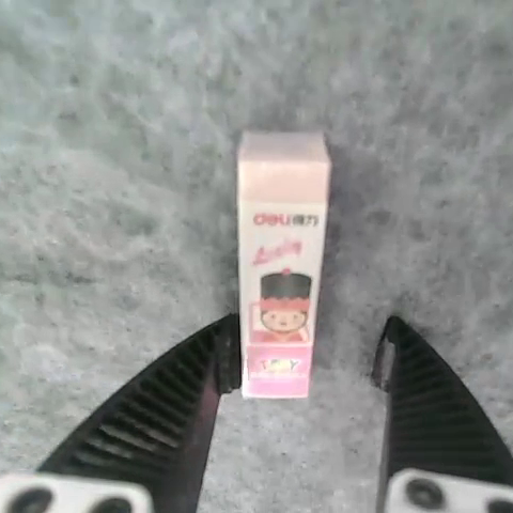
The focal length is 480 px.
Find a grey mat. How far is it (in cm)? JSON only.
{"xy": [59, 159], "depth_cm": 9.9}
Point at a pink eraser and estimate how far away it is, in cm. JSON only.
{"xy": [283, 258], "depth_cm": 8.9}
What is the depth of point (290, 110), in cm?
9.2
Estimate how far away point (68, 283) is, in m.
0.116
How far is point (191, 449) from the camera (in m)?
0.091
